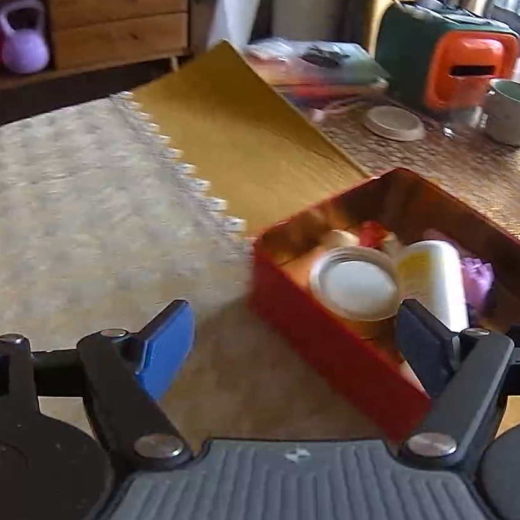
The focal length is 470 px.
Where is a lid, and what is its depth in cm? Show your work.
Position in the image: (395, 121)
Edges: (363, 116), (425, 130)
Apparent size = sqrt((425 - 363)**2 + (130 - 116)**2) = 64 px
Physical size ~ 8.8 cm
Depth = focal length * physical size / apparent size = 470 * 8.8 / 64 = 64.6 cm
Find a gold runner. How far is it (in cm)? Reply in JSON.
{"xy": [238, 137], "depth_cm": 56.3}
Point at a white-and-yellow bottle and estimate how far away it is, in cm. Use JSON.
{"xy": [435, 280], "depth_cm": 29.8}
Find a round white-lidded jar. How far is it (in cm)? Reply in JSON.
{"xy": [354, 283], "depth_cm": 34.8}
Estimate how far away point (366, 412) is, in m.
0.28
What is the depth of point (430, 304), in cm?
28.9
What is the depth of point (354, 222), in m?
0.42
